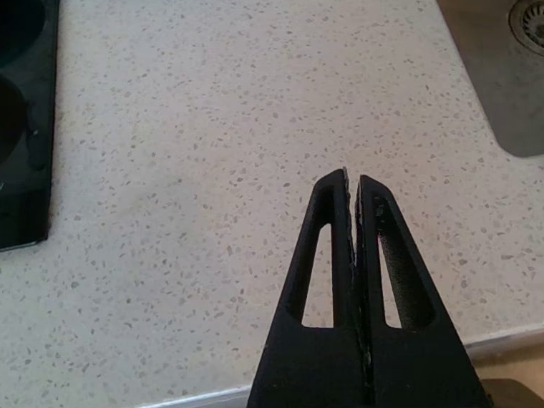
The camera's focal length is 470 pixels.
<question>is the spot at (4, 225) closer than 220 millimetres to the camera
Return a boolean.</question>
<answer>False</answer>
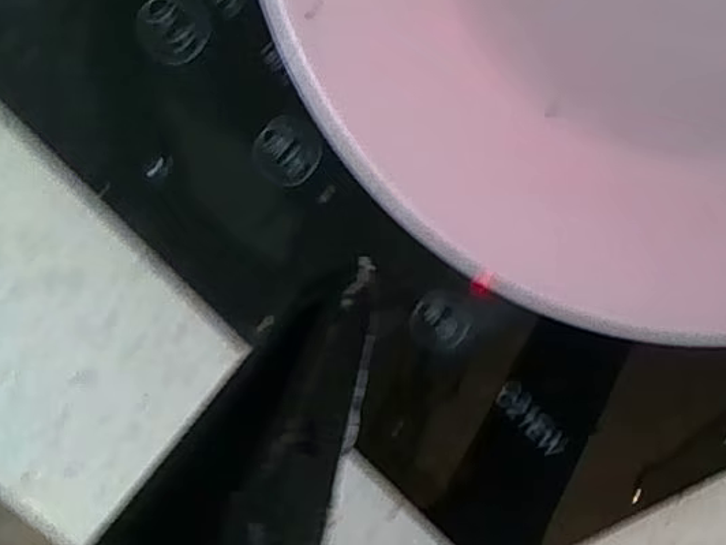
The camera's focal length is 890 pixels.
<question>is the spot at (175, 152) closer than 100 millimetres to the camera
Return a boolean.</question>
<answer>False</answer>
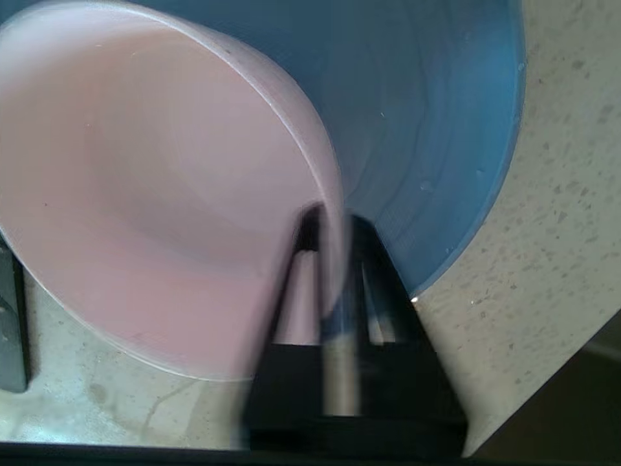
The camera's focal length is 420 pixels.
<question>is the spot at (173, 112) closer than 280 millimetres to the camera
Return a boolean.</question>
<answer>True</answer>
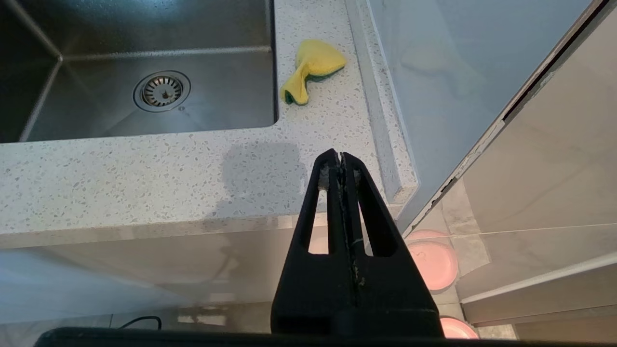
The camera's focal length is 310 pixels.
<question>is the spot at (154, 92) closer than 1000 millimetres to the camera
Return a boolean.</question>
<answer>True</answer>
